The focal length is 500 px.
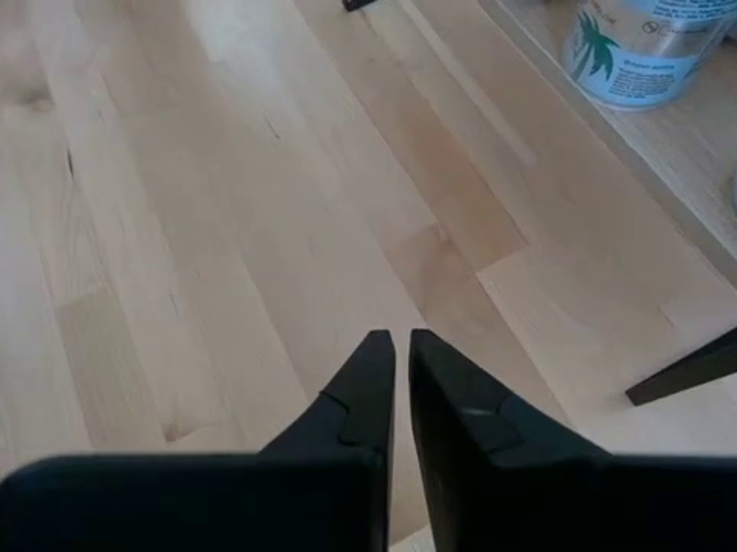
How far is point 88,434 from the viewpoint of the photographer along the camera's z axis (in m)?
0.324

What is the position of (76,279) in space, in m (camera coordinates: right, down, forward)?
(-0.220, 0.003, 0.369)

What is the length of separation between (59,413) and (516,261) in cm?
33.1

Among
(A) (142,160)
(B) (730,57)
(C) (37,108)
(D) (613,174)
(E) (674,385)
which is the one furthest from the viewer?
(C) (37,108)

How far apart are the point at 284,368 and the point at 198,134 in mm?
215

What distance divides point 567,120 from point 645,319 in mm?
166

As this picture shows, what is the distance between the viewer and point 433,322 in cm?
34.1

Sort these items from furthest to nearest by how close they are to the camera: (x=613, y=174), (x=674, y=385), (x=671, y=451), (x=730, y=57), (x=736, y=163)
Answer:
(x=613, y=174) → (x=671, y=451) → (x=674, y=385) → (x=730, y=57) → (x=736, y=163)

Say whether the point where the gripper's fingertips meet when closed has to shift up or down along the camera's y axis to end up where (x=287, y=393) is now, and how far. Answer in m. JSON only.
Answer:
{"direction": "down", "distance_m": 0.058}

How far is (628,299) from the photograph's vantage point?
340 millimetres

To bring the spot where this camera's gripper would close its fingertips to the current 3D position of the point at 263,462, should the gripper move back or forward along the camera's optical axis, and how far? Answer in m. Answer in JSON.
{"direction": "back", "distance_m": 0.074}

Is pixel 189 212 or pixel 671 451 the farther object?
pixel 189 212

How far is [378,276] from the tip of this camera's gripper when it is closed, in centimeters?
24.8

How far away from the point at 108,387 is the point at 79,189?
0.170 meters

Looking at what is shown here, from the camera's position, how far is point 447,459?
7.8cm

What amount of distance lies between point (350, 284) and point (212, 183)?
0.142 metres

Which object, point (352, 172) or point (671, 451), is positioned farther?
point (352, 172)

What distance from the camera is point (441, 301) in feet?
1.138

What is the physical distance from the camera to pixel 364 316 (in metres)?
0.345

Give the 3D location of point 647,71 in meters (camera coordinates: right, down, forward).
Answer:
(0.110, -0.081, 0.200)

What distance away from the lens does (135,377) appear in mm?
338

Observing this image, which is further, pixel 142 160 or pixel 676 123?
pixel 142 160

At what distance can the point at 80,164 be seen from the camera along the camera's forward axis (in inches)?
16.10

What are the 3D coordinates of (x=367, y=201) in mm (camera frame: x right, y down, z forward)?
(-1, -56, 380)

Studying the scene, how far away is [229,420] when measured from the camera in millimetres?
324

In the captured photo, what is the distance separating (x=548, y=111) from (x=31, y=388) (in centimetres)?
43.6

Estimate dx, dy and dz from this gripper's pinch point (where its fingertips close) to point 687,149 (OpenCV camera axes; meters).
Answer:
(0.126, -0.072, 0.104)
